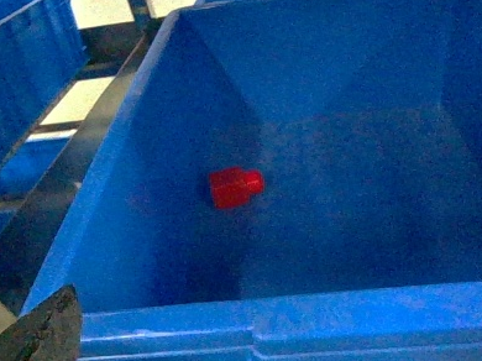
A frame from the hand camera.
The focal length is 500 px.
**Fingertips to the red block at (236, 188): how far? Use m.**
About 0.449 m straight-line.

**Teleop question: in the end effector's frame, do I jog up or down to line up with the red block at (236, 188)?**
It's down in the gripper's frame.

